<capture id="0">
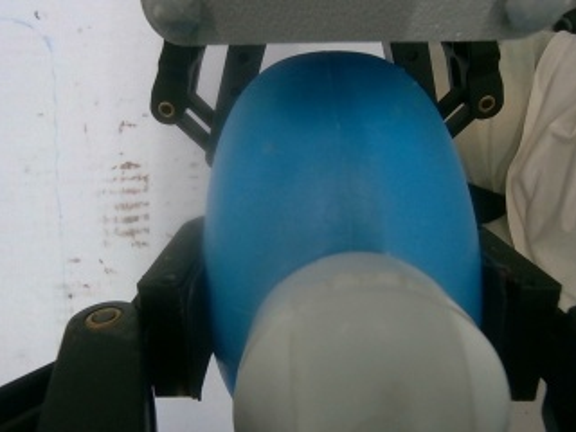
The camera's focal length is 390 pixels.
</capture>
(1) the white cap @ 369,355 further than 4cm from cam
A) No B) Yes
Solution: B
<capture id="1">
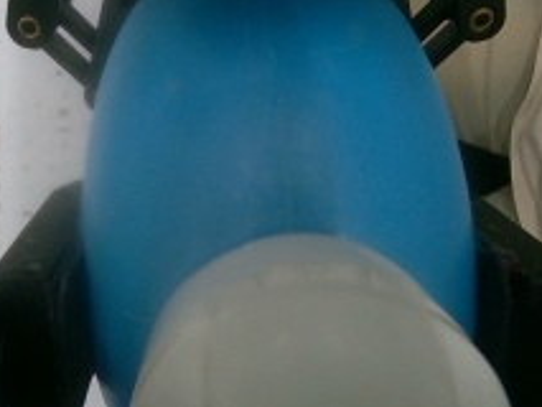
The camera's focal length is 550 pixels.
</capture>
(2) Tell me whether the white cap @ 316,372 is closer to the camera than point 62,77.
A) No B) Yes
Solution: B
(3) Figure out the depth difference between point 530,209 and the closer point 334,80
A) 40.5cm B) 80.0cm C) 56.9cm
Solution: A
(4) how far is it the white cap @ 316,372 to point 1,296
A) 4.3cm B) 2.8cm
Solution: A
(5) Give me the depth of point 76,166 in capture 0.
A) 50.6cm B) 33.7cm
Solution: B
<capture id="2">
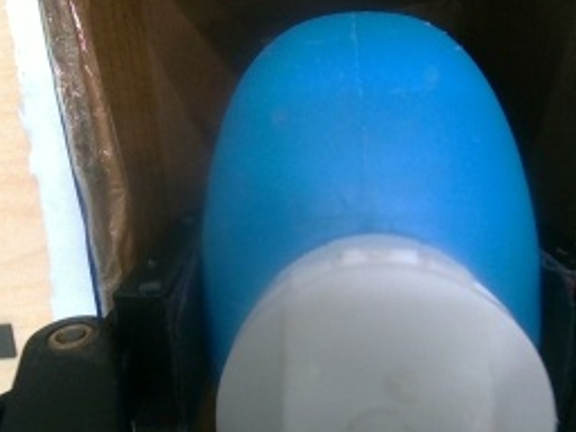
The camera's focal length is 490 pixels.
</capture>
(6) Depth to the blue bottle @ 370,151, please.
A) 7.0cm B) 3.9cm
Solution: A
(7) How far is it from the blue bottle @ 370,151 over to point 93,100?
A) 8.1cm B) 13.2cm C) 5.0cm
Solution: C
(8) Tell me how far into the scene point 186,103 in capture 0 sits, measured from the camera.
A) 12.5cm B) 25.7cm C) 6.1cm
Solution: A
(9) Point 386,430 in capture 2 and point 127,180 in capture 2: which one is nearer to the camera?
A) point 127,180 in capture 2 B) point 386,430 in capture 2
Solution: B
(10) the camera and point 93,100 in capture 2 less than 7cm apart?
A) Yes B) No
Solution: B
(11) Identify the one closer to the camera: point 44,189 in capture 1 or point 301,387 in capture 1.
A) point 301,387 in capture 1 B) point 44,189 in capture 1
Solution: A
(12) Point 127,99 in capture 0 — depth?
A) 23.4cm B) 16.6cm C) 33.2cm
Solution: C
